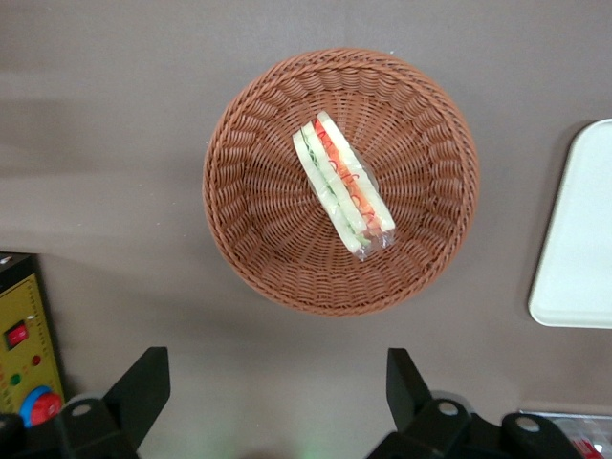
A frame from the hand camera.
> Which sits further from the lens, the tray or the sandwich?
tray
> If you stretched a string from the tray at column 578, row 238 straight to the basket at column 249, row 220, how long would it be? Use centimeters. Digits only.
40.7
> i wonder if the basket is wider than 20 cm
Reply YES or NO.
YES
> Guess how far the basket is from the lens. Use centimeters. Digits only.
45.4
